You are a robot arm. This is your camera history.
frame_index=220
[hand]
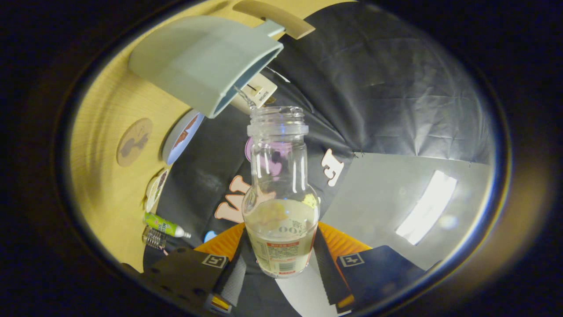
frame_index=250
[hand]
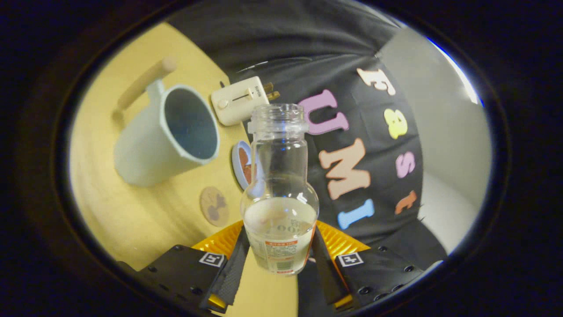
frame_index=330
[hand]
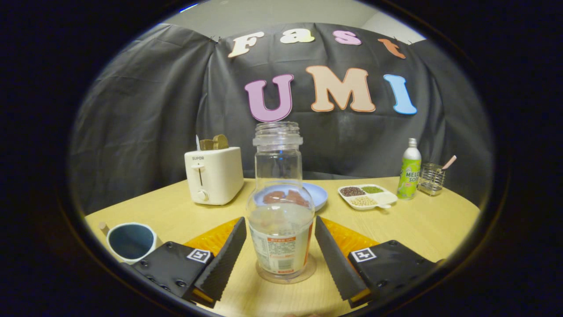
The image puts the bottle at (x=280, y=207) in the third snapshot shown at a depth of 0.11m.
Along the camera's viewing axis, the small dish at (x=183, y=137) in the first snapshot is 0.37m out.
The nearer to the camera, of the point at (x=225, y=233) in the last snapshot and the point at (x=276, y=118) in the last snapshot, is the point at (x=225, y=233) in the last snapshot.
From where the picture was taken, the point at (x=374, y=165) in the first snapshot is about 1.52m away.
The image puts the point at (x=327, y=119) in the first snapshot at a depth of 1.19m.
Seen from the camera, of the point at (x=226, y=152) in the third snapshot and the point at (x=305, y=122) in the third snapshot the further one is the point at (x=305, y=122) in the third snapshot.
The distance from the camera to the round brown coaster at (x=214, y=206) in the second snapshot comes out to 0.22m.
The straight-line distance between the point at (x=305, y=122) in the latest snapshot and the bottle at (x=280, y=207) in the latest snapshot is 0.69m.
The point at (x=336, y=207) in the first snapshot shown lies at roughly 1.54m from the camera.
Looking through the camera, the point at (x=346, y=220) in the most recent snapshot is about 0.26m away.
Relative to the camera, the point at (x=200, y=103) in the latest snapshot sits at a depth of 0.85m.
